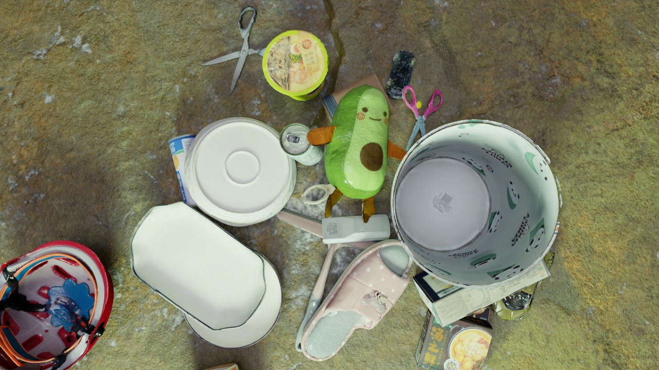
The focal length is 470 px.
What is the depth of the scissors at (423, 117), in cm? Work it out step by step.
Edge pixels: (405, 86), (409, 149)
True span parallel to the image plane ~ 11.7 cm
Apparent span = sqrt((409 - 405)**2 + (149 - 86)**2) = 63 px
Distance from the camera = focal length * true span / apparent span = 470 * 11.7 / 63 = 87.3 cm
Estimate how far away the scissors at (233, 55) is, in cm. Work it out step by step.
Edge pixels: (250, 6), (206, 65)
True span parallel to the image plane ~ 14.4 cm
Apparent span = sqrt((250 - 206)**2 + (65 - 6)**2) = 74 px
Distance from the camera = focal length * true span / apparent span = 470 * 14.4 / 74 = 91.5 cm
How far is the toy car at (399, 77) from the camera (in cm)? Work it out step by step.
Edge pixels: (406, 51), (394, 98)
True span parallel to the image plane ~ 9.2 cm
Apparent span = sqrt((406 - 394)**2 + (98 - 51)**2) = 49 px
Distance from the camera = focal length * true span / apparent span = 470 * 9.2 / 49 = 88.2 cm
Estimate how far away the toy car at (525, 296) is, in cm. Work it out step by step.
Edge pixels: (492, 310), (554, 250)
True span parallel to the image plane ~ 15.6 cm
Apparent span = sqrt((554 - 492)**2 + (310 - 250)**2) = 86 px
Distance from the camera = focal length * true span / apparent span = 470 * 15.6 / 86 = 85.3 cm
